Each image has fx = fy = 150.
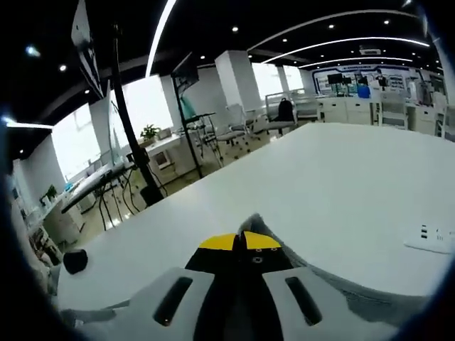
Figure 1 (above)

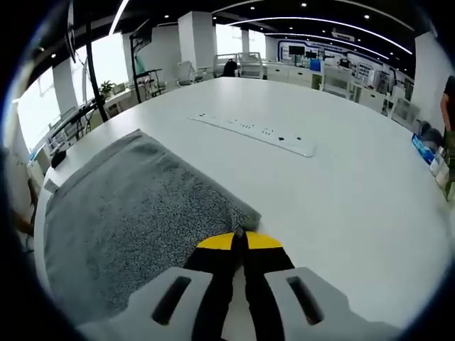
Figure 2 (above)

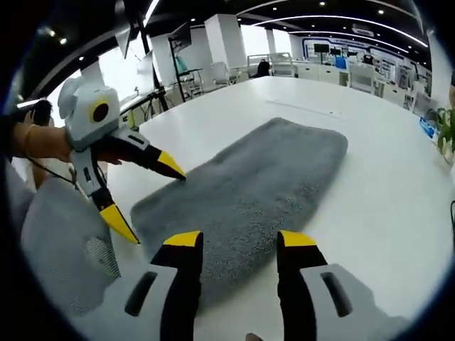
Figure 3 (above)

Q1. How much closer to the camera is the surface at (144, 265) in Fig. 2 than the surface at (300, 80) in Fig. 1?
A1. 17.1 ft

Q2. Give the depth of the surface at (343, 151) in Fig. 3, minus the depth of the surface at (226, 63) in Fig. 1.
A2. -11.0 ft

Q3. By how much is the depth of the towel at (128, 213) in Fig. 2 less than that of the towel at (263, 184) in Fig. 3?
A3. 0.2 ft

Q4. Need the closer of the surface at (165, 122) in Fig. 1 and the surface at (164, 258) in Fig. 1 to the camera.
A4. the surface at (164, 258) in Fig. 1

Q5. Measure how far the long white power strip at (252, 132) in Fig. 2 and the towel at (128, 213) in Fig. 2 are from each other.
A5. 0.8 ft

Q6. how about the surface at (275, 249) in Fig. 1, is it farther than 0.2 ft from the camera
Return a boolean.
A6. true

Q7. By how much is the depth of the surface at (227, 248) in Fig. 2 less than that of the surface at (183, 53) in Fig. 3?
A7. 11.6 ft

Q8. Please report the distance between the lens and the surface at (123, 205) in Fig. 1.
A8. 7.0 ft

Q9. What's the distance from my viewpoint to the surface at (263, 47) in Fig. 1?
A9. 12.5 ft

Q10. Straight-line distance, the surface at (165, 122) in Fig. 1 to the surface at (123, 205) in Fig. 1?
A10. 9.0 ft

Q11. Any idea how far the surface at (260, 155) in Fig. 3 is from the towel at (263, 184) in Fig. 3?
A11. 0.2 ft

